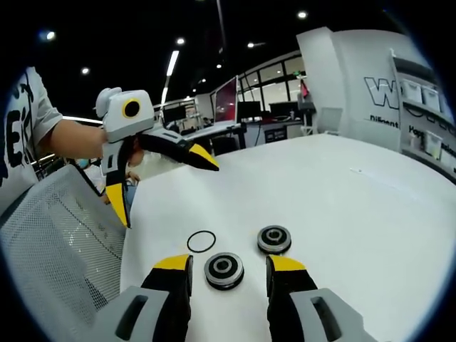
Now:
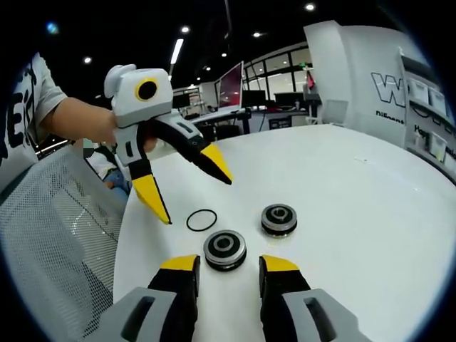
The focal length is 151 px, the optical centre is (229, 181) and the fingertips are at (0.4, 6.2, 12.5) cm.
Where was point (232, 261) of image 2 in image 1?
[231, 281]
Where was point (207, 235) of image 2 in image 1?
[207, 257]
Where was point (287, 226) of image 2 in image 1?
[282, 247]
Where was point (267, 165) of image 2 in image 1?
[263, 183]
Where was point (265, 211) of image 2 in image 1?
[261, 233]
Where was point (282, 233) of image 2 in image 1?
[277, 253]
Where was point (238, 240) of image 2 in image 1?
[236, 262]
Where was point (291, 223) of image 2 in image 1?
[286, 243]
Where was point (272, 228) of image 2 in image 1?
[267, 249]
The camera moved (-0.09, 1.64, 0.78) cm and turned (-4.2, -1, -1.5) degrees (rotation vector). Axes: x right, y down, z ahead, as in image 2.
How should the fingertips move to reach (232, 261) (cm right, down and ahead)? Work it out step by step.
Match in image 1: (231, 281)
Lens distortion: too large to triangulate
Depth by eye ≈ 12.2 cm
Right of the camera ≈ 0.3 cm
Down from the camera ≈ 7.2 cm
Offset = (right, down, depth) - fingertips = (0.3, 7.2, 12.2) - (0.4, 6.2, 12.5) = (-0.1, 1.0, -0.3) cm
If I closed now, would that point be between the fingertips? yes
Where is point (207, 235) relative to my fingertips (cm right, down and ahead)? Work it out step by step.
Match in image 1: (207, 257)
Lens distortion: small
With the camera's turn undone = (207, 257) rotated by (4.2, 1, 1.5) degrees = (209, 243)
Disparity in y = 243 - 235 = 8 px, too small to triangulate
Depth by eye ≈ 17.3 cm
Right of the camera ≈ -2.6 cm
Down from the camera ≈ 6.5 cm
Offset = (right, down, depth) - fingertips = (-2.6, 6.5, 17.3) - (0.4, 6.2, 12.5) = (-3.0, 0.3, 4.8) cm
If I closed now, would that point be between the fingertips? no
